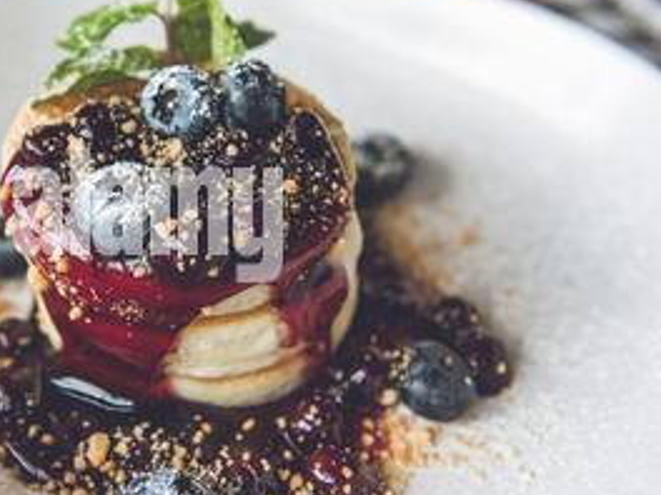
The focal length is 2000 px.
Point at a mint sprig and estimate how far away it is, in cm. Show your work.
Pixel: (179, 23)
Endpoints: (48, 76), (254, 23)
Apparent size = sqrt((254 - 48)**2 + (76 - 23)**2) = 213 px
Actual size ~ 3.7 cm
Depth = focal length * actual size / apparent size = 2000 * 3.7 / 213 = 34.7 cm
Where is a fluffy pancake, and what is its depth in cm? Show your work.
Pixel: (239, 321)
Endpoints: (51, 101), (304, 378)
Apparent size = sqrt((304 - 51)**2 + (378 - 101)**2) = 375 px
Actual size ~ 6.6 cm
Depth = focal length * actual size / apparent size = 2000 * 6.6 / 375 = 35.2 cm
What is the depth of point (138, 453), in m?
0.336
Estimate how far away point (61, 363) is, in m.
0.354
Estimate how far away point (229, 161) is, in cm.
33.4
